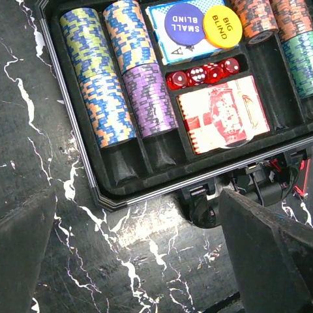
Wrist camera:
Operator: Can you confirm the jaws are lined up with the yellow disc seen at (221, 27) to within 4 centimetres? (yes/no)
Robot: No.
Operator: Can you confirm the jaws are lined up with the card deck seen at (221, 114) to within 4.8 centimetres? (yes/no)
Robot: No.
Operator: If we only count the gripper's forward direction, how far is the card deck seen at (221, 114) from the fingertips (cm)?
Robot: 14.5 centimetres.
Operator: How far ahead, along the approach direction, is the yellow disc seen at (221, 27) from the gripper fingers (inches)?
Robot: 8.9 inches.
